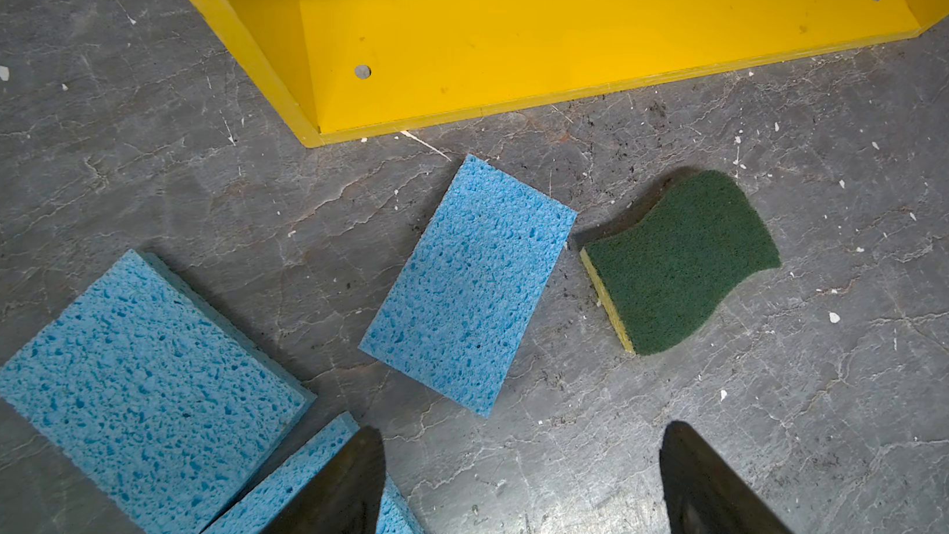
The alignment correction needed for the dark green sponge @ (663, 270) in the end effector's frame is 8.1 centimetres right and 3.3 centimetres down.
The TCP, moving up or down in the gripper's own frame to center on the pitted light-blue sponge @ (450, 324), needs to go 4.9 centimetres down.
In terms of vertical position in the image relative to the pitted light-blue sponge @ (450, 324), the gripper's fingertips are further down.
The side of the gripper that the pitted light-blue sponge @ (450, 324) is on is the left.
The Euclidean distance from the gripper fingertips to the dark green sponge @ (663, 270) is 15.8 centimetres.
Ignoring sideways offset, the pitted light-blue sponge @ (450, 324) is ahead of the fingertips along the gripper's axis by 10.6 centimetres.
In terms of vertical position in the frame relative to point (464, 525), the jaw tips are further up.
